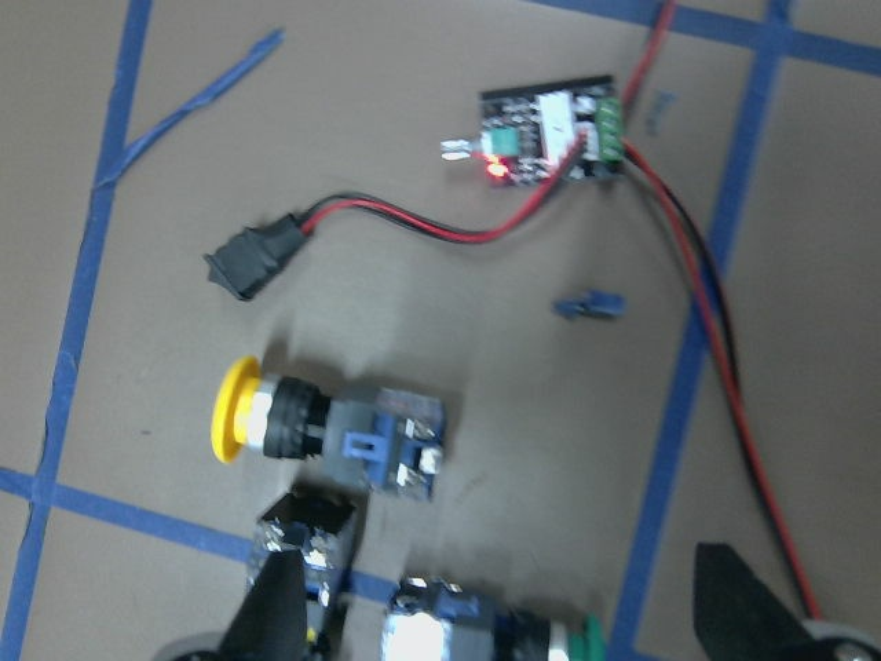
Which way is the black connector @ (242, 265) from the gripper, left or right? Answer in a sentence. To bring the tool in line with the black connector @ (242, 265), nudge it left.
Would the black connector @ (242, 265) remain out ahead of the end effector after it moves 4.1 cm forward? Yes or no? Yes
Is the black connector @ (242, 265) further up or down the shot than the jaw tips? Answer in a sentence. The black connector @ (242, 265) is further up in the shot.
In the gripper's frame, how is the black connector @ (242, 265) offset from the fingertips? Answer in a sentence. The hand-frame displacement from the fingertips to the black connector @ (242, 265) is 8.9 cm to the left, 7.3 cm up and 8.8 cm forward.
